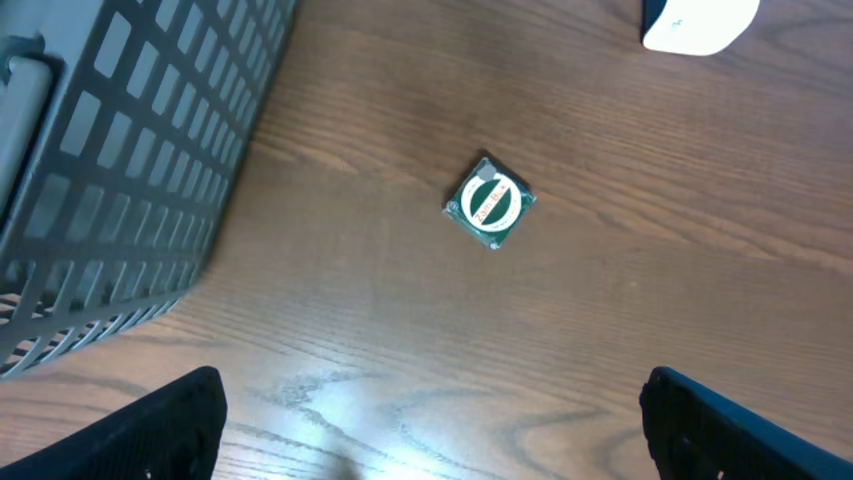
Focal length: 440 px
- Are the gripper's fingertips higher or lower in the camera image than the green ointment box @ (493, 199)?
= lower
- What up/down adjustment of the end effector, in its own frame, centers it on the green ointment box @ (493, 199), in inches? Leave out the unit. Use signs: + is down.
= 2.8
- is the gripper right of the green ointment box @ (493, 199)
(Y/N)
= N
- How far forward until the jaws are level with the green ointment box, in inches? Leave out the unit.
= 12.2
